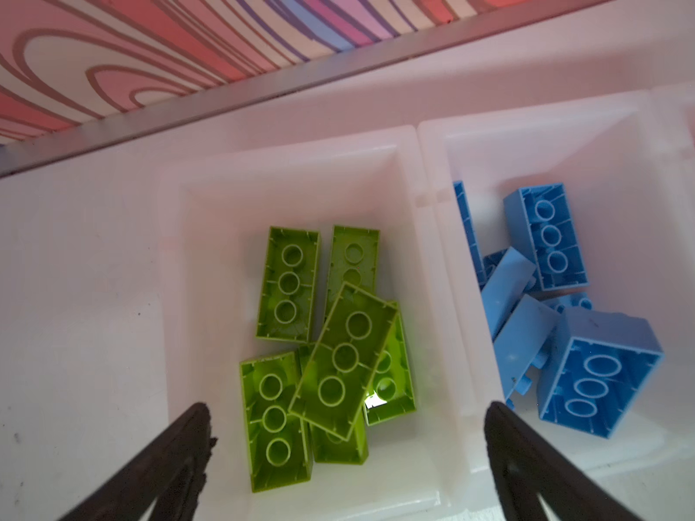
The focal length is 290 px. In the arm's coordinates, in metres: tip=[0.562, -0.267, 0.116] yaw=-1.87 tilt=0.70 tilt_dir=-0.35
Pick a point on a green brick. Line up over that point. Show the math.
Green brick: pixel (288, 286)
Going straight down, the gripper lands at: (339, 390)
Offset right in the image ≈ -0.032 m
Offset up in the image ≈ 0.052 m
Image right, in the arm's axes = (cos(yaw), sin(yaw)) = (cos(-1.87), sin(-1.87)) = (-0.295, -0.956)
Image up, in the arm's axes = (-sin(yaw), cos(yaw)) = (0.956, -0.295)
Move = offset right · image right + offset up · image up = -0.032 · (-0.295, -0.956) + 0.052 · (0.956, -0.295) = (0.059, 0.015) m
Goal = tip + move = (0.562, -0.267) + (0.059, 0.015) = (0.621, -0.252) m
Length of the move = √(0.059² + 0.015²) = 0.061 m
Lined up before the move (within 0.02 m)? 0.061 ≥ 0.02, so no
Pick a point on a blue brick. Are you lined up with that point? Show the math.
Blue brick: pixel (607, 353)
Going straight down, the gripper lands at: (339, 390)
Offset right in the image ≈ 0.118 m
Offset up in the image ≈ 0.018 m
Image right, in the arm's axes = (cos(yaw), sin(yaw)) = (cos(-1.87), sin(-1.87)) = (-0.295, -0.956)
Image up, in the arm's axes = (-sin(yaw), cos(yaw)) = (0.956, -0.295)
Move = offset right · image right + offset up · image up = 0.118 · (-0.295, -0.956) + 0.018 · (0.956, -0.295) = (-0.018, -0.118) m
Goal = tip + move = (0.562, -0.267) + (-0.018, -0.118) = (0.544, -0.385) m
Length of the move = √((-0.018)² + (-0.118)²) = 0.119 m
Lined up (within 0.02 m)? 0.119 ≥ 0.02, so no
